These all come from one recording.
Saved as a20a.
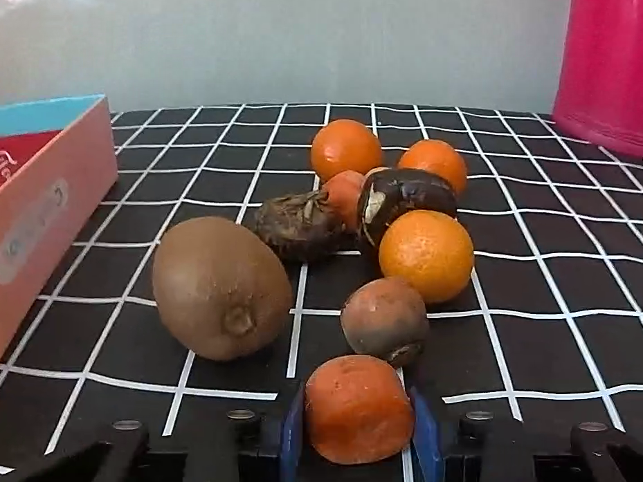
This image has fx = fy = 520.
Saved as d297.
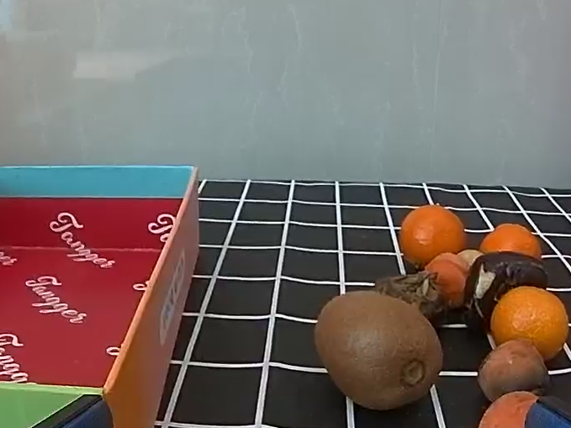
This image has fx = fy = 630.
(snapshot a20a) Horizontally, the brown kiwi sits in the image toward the left.
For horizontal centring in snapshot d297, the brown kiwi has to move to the left.
